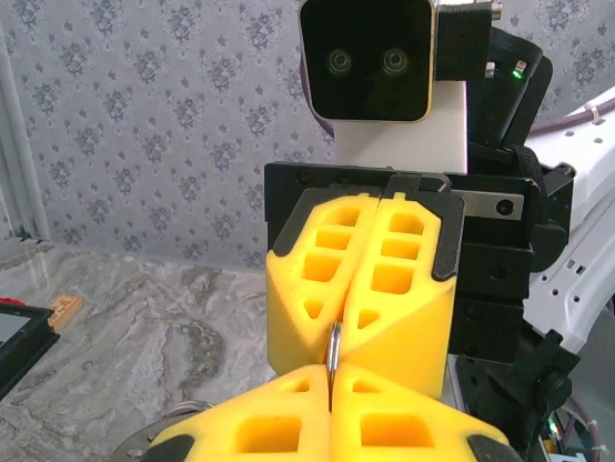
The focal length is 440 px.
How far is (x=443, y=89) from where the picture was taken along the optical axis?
143 mm

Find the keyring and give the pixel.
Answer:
(334, 348)

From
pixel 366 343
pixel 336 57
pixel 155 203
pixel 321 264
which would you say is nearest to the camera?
pixel 366 343

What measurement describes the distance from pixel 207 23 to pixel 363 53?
57.0 cm

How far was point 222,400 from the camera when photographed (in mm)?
490

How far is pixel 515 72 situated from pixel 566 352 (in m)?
0.292

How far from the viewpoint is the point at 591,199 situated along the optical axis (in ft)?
0.972

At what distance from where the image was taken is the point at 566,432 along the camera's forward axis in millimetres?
481

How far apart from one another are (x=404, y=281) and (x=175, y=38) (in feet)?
2.126

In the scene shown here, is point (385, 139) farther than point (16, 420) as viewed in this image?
No

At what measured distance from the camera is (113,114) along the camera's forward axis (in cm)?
71.1

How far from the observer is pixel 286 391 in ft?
0.260

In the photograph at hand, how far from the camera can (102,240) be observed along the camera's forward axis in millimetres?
828

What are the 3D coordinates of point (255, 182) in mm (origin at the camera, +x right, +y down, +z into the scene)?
(-86, -81, 735)

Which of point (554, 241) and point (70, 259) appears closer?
point (554, 241)

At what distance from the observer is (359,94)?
15.0 cm

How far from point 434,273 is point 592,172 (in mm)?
250

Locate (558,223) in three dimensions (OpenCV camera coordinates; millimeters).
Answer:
(160, -5, 270)
